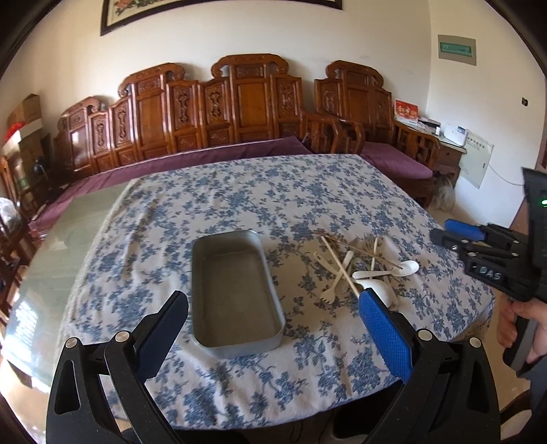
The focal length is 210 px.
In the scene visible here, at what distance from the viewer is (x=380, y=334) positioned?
8.4cm

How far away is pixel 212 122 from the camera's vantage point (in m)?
1.23

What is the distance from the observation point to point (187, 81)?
106.3 centimetres

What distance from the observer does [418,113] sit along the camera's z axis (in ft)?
4.67

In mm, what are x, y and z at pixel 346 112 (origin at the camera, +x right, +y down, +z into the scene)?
(556, -903, 1333)

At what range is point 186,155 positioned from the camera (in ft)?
3.94

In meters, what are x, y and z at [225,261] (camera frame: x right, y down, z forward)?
(-0.093, 0.056, 0.395)

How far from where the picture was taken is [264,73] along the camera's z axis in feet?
3.71

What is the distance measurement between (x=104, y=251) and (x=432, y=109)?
253.4 cm

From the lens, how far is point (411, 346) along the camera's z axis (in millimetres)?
60

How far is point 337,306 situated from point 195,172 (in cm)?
65.5

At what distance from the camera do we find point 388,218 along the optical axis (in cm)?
50.7

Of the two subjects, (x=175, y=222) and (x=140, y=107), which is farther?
(x=140, y=107)

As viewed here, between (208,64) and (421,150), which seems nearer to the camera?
(208,64)

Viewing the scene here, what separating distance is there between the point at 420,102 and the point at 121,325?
2460mm

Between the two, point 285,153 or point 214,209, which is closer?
point 214,209

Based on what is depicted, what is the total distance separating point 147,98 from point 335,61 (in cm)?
137.9
